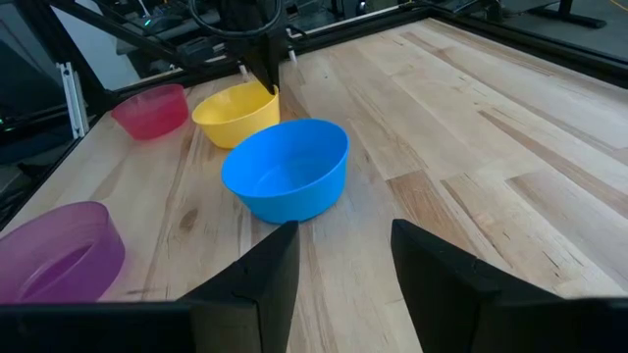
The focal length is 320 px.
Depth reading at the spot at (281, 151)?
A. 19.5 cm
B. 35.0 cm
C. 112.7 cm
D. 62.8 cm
B.
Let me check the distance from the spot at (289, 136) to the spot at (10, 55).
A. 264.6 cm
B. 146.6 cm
B.
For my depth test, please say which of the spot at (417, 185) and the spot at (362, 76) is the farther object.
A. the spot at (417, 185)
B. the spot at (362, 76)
B.
